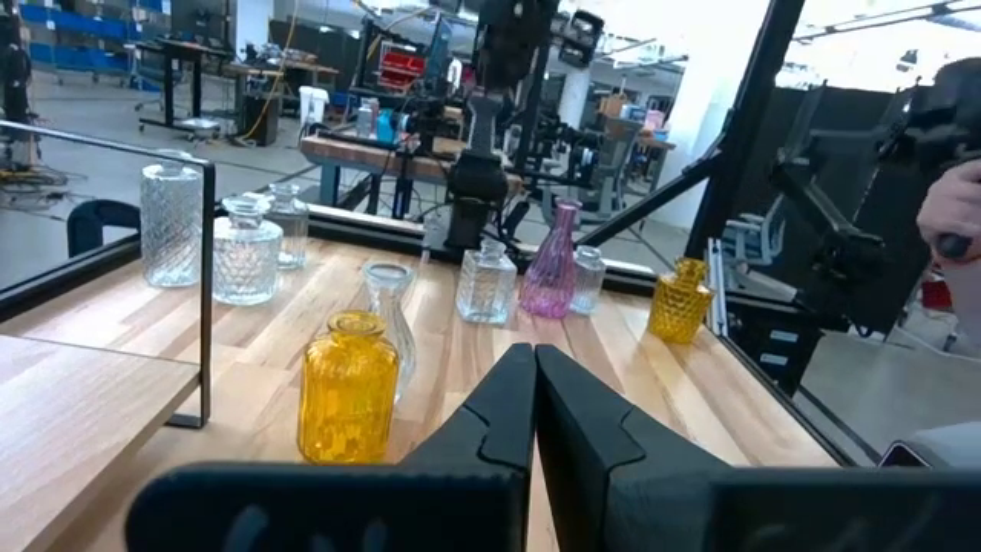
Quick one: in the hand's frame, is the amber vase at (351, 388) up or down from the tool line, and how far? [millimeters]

down 109

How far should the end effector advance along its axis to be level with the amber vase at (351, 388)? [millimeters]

164

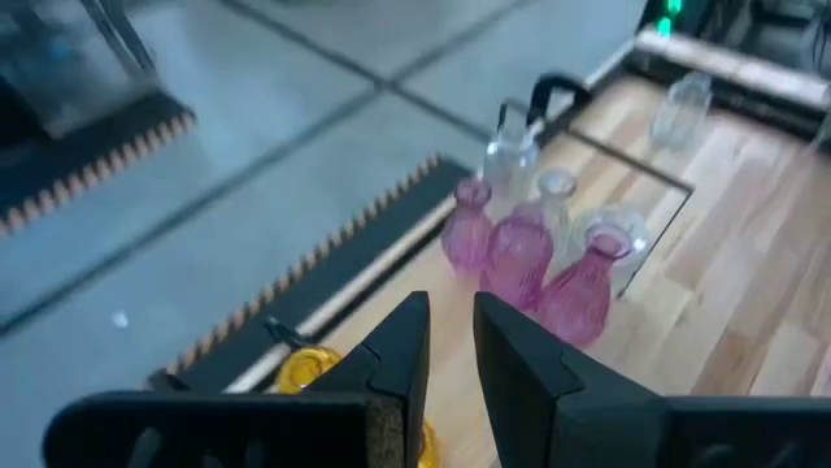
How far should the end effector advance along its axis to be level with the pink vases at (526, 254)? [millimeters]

259

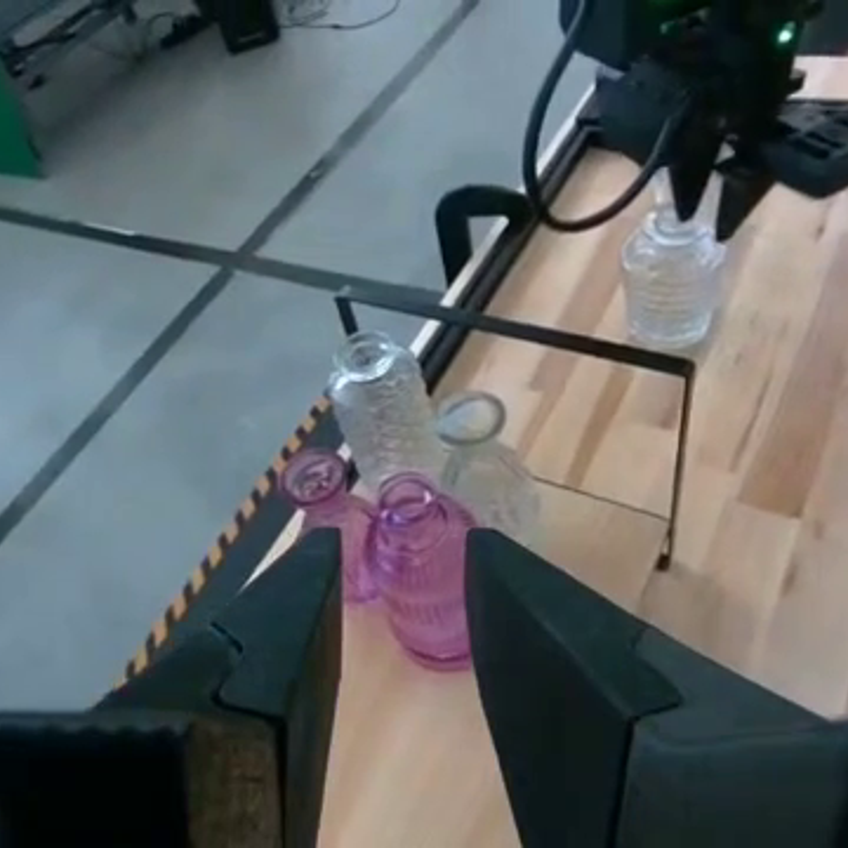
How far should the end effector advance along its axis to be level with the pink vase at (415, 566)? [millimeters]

230

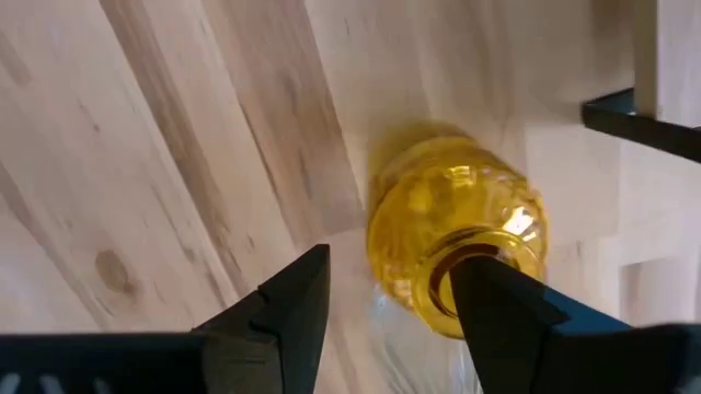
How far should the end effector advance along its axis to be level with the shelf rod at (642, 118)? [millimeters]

41

